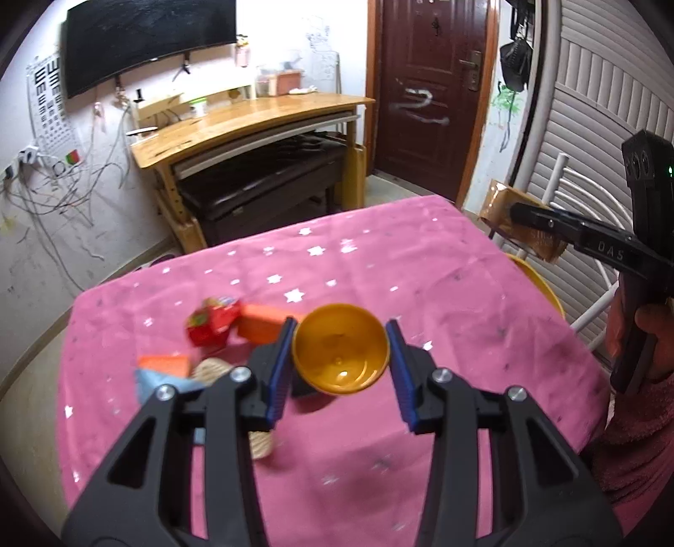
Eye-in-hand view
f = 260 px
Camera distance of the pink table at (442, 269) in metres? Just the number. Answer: 0.273
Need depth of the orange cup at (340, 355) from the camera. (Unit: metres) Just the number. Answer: 0.115
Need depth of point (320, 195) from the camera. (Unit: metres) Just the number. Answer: 1.718
